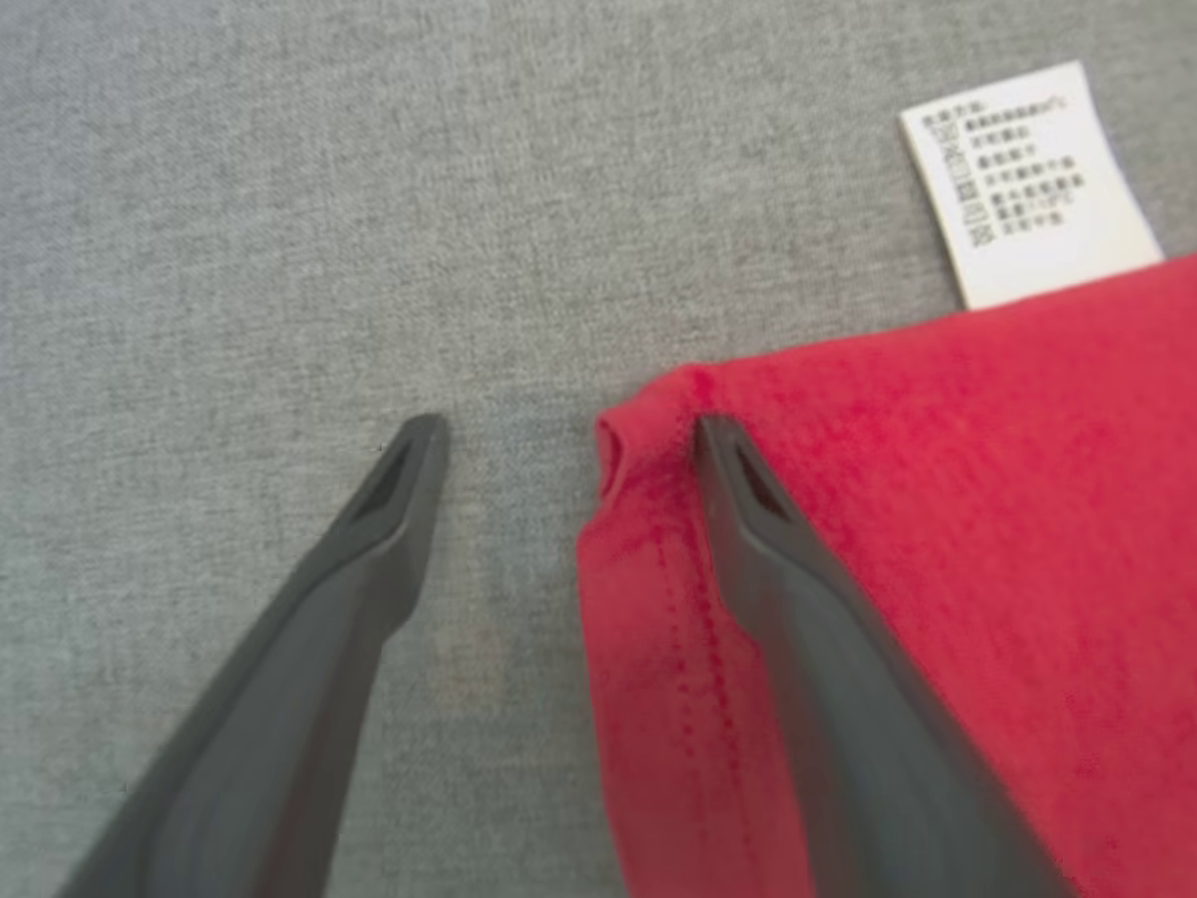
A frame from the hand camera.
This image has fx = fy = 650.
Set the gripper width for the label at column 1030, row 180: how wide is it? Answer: roughly 0.027 m
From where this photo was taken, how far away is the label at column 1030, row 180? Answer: roughly 0.091 m
